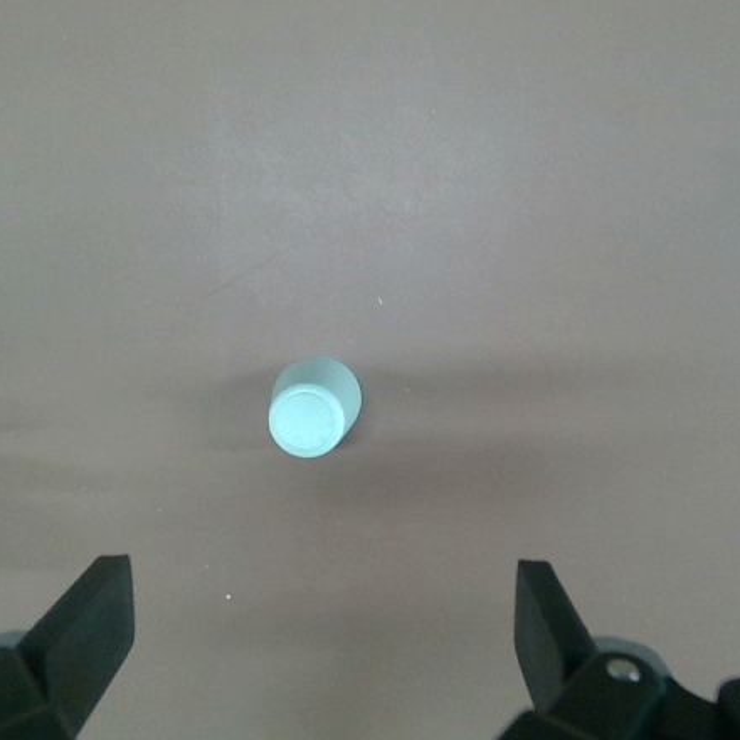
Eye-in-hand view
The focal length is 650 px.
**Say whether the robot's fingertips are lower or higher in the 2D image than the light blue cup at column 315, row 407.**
Lower.

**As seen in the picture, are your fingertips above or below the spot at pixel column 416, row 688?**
Above.

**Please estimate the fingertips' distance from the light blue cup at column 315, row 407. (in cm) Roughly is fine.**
Around 31 cm.

